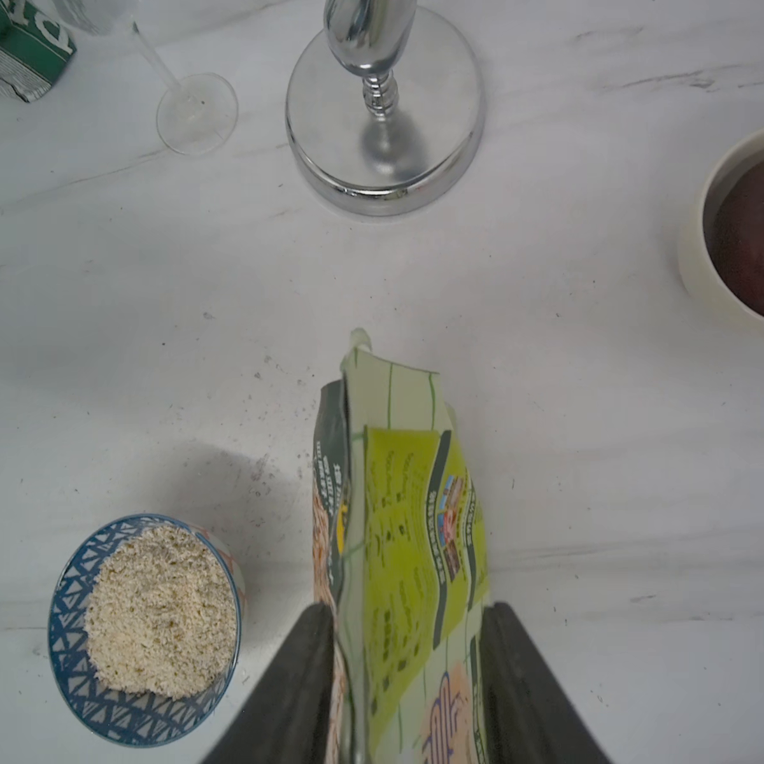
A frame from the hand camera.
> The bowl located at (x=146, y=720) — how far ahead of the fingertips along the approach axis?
7.8 cm
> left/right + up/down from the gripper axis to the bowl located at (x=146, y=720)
Left 15.4 cm, down 18.9 cm
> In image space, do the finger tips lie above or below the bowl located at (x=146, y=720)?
Above
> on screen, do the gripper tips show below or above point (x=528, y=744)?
Above
